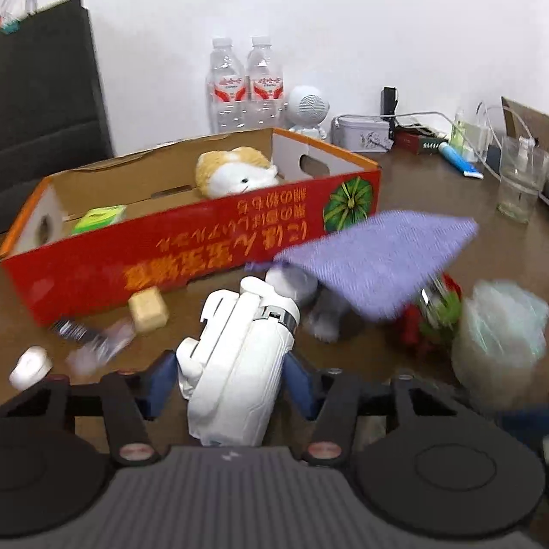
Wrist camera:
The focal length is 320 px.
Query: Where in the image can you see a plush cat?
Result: column 233, row 170
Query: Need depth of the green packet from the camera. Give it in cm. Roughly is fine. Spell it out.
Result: Thirty-four centimetres.
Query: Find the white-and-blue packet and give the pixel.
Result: White-and-blue packet not found.
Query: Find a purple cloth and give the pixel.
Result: column 375, row 256
